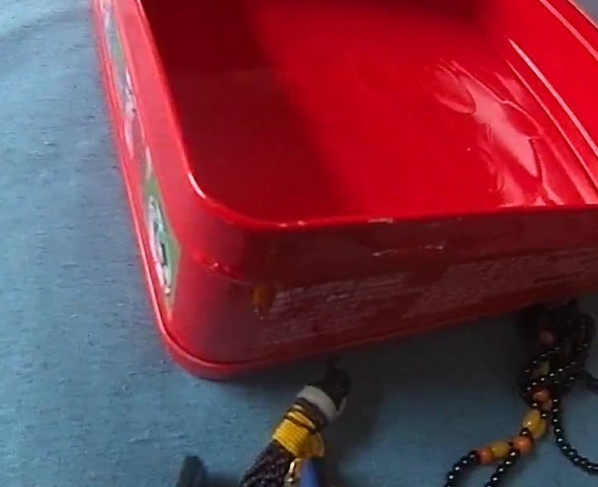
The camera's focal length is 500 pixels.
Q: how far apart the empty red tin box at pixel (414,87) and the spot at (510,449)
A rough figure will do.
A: Roughly 17 centimeters.
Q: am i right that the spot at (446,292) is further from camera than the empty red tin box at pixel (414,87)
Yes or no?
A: no
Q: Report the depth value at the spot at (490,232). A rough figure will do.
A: I'd estimate 11 centimeters.
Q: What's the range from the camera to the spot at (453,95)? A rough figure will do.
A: Somewhere near 24 centimeters.
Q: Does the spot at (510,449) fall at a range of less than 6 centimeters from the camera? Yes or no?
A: no
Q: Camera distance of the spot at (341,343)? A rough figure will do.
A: It's 13 centimeters away.
